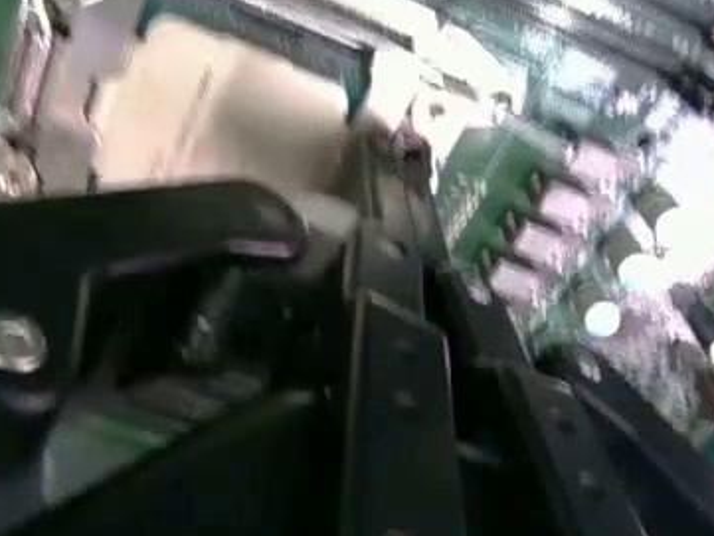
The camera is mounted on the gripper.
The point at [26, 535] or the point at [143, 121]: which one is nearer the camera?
The point at [26, 535] is the nearer one.
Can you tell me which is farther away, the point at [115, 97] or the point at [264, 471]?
The point at [115, 97] is further.
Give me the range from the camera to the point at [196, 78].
I'd say 139mm.
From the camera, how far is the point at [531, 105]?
The camera is 154mm from the point at [531, 105].
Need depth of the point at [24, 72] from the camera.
138mm or so.
